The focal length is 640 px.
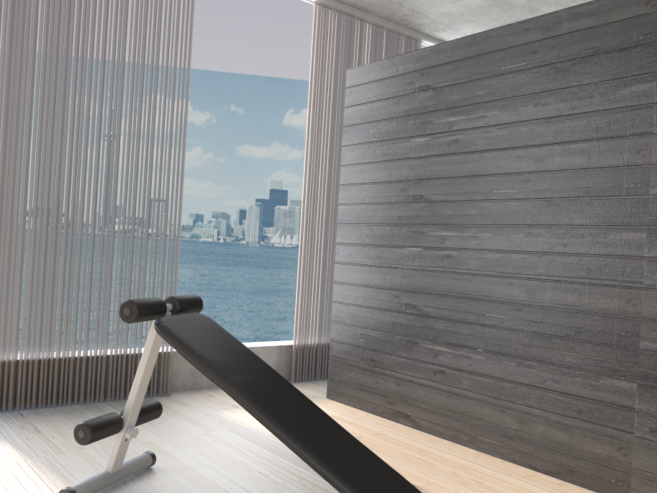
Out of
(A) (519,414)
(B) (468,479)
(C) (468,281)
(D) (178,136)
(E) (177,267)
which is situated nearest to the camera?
(B) (468,479)

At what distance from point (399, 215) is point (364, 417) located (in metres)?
1.20

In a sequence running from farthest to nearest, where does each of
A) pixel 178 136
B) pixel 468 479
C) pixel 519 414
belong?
pixel 178 136 → pixel 519 414 → pixel 468 479

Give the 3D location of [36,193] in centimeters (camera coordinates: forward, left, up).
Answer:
(343, 157, 29)

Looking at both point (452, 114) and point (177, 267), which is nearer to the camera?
point (452, 114)

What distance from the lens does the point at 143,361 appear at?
2387mm

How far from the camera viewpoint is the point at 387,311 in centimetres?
375

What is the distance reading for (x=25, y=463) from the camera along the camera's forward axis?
8.67 ft

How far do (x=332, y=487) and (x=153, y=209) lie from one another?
80.5 inches

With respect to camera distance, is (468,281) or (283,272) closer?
(468,281)

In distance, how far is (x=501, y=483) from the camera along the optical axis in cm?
276

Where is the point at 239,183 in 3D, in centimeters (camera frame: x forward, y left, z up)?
(3299, 457, 327)

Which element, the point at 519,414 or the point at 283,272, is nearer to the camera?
the point at 519,414

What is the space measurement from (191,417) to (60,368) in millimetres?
811

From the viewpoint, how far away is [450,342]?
3.37m

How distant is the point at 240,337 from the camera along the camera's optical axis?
108 ft

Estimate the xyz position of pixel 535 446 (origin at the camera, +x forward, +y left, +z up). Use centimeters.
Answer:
(295, -96, -93)

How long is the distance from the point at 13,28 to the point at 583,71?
2873mm

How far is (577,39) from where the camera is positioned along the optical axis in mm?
2900

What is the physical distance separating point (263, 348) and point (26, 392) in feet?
5.12

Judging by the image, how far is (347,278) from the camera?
4044 millimetres

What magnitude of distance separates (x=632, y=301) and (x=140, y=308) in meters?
1.96

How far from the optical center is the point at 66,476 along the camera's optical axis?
2520 millimetres
